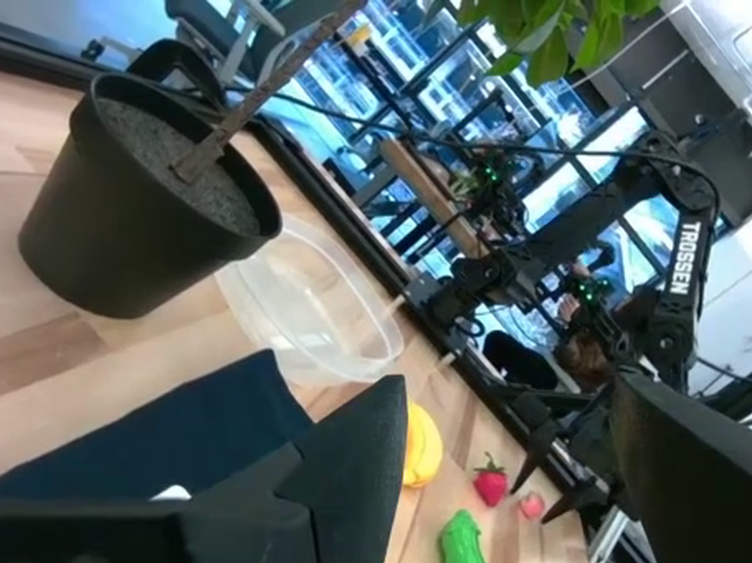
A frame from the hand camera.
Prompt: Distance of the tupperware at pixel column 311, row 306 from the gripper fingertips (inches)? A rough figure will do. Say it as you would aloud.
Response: eighteen inches

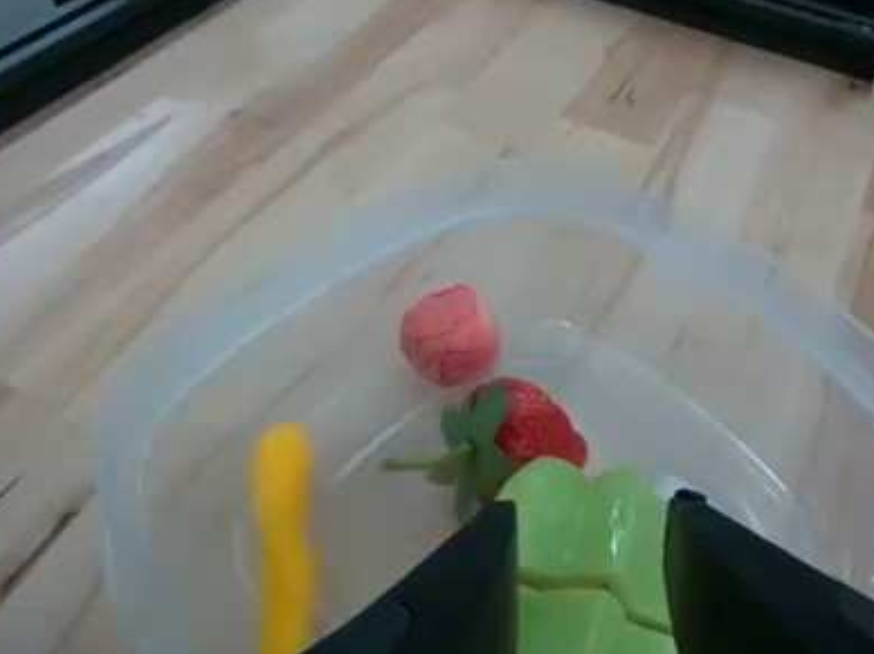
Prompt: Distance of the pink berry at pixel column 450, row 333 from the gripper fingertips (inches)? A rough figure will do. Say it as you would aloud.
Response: four inches

